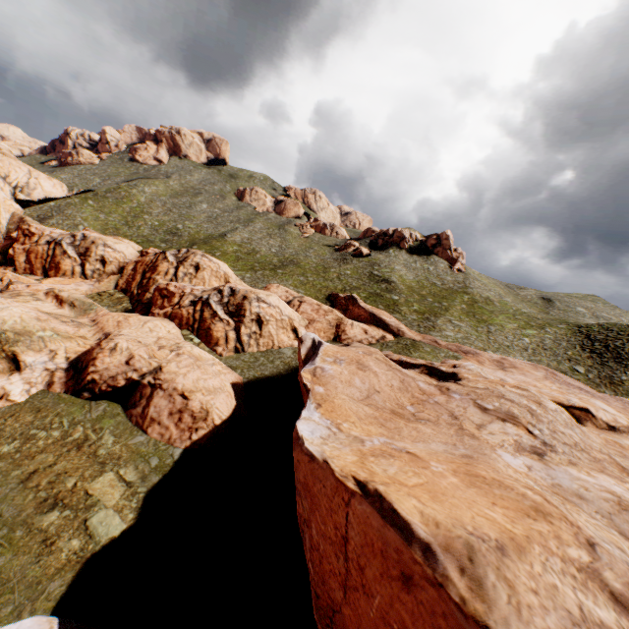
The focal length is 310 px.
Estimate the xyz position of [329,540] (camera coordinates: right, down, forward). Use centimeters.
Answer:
(50, 746, 1041)

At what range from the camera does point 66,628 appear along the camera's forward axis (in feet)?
40.3

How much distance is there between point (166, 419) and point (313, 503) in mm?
15846

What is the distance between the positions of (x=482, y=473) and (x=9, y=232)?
82533 millimetres

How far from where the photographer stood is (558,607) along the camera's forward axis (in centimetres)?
732

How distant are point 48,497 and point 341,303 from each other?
40369mm

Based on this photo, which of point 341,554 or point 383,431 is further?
point 383,431

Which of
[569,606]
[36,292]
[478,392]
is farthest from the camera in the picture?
[36,292]

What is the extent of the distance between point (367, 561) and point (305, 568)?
8931mm

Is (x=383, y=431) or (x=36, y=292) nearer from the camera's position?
(x=383, y=431)

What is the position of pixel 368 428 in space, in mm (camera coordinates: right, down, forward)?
(2704, 5779, 15875)

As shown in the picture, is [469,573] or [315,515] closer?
[469,573]

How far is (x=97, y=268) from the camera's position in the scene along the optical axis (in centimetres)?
4894

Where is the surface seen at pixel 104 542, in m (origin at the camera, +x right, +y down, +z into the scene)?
(-10.48, 11.37, 15.71)

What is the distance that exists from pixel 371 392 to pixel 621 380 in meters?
35.5

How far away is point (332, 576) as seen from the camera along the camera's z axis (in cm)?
1031

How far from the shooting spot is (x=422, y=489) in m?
10.6

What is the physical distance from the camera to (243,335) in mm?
35250

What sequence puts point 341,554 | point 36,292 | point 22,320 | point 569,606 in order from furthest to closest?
point 36,292, point 22,320, point 341,554, point 569,606

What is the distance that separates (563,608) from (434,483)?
13.7ft

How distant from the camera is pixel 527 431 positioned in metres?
18.0

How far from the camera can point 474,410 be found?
64.5ft

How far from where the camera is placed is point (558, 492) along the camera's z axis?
13469mm
